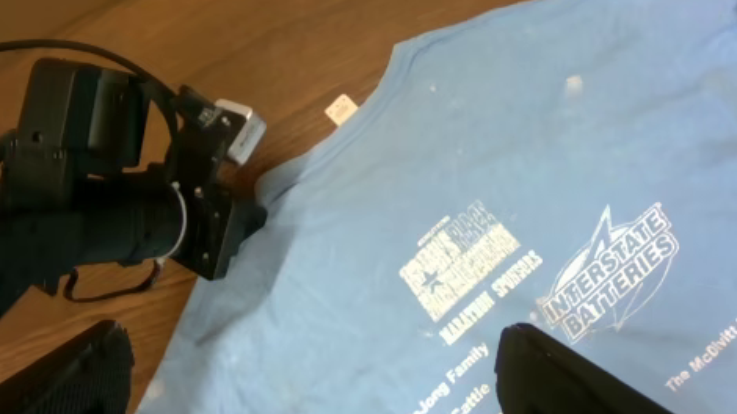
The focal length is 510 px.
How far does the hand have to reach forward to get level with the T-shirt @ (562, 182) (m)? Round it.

0.29 metres

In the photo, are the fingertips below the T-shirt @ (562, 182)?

yes

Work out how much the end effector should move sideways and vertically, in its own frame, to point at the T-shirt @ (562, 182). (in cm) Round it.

20 centimetres to the right, 11 centimetres down

